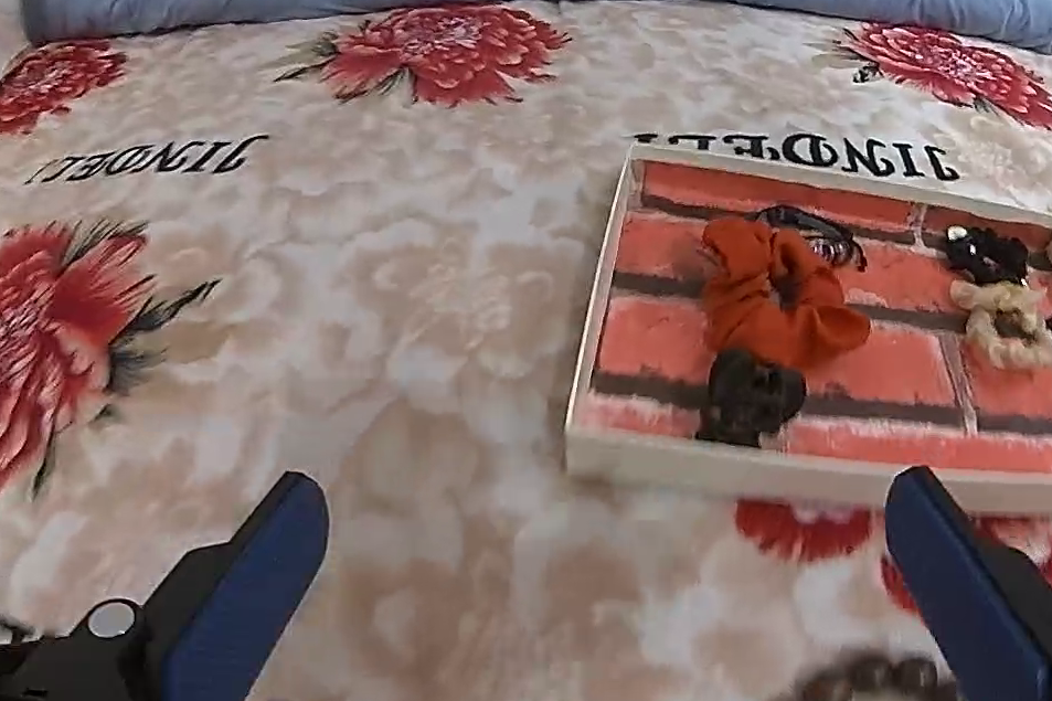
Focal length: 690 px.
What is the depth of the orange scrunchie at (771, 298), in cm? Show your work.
Real size: about 8.4 cm
Opposite edges: (709, 280), (864, 315)
Size in the image = sqrt((864 - 709)^2 + (315 - 280)^2) = 159 px
Distance = focal length * real size / size in the image = 690 * 8.4 / 159 = 36.5 cm
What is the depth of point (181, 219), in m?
0.435
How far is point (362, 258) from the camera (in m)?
0.407
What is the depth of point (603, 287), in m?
0.368
